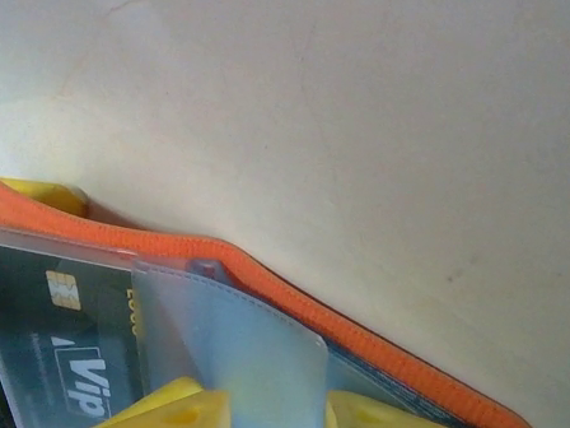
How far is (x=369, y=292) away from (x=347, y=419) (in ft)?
0.072

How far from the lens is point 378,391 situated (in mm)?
86

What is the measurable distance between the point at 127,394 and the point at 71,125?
79mm

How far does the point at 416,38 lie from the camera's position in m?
0.067

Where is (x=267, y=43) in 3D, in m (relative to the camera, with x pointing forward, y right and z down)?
(0.085, -0.003, -0.029)

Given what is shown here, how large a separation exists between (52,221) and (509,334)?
107 millimetres

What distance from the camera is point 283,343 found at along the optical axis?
97mm

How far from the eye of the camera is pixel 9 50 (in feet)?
0.526

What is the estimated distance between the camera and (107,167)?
141mm

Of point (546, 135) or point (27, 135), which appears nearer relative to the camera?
point (546, 135)

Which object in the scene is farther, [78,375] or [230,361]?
[78,375]

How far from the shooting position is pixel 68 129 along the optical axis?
15.0cm

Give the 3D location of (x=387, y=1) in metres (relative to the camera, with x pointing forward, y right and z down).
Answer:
(0.068, 0.014, -0.028)

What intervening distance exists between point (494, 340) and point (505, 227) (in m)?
0.018

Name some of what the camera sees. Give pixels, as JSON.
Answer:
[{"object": "clear pocket leaf", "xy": [266, 375]}]

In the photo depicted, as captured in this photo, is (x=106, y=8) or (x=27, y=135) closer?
(x=106, y=8)

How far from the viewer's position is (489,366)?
76 mm

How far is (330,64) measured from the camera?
7.8cm
